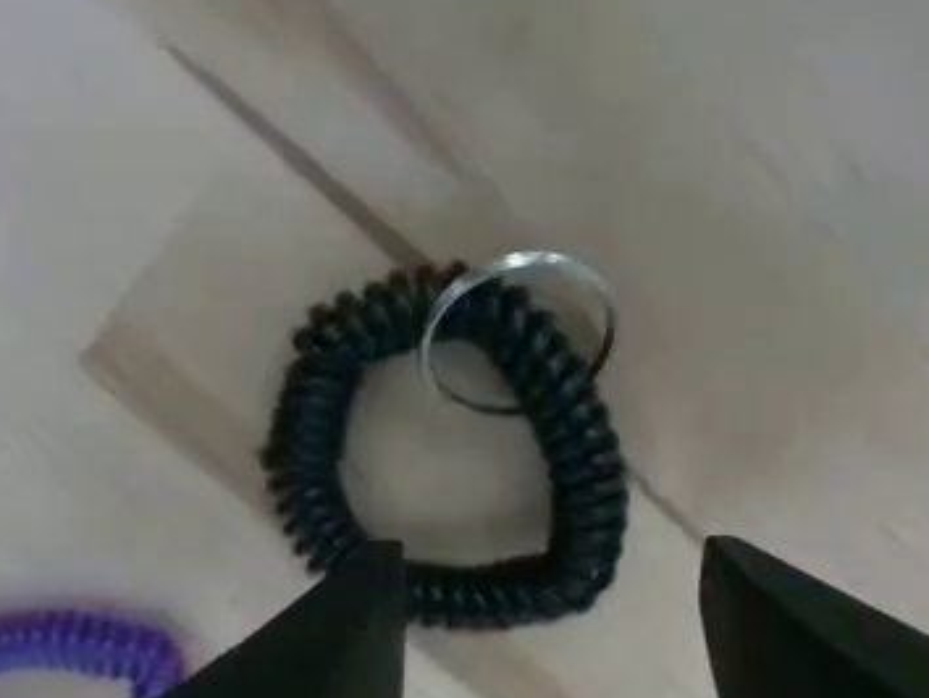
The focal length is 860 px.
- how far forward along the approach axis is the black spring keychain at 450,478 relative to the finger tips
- 17 millimeters
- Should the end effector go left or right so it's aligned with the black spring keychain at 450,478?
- left
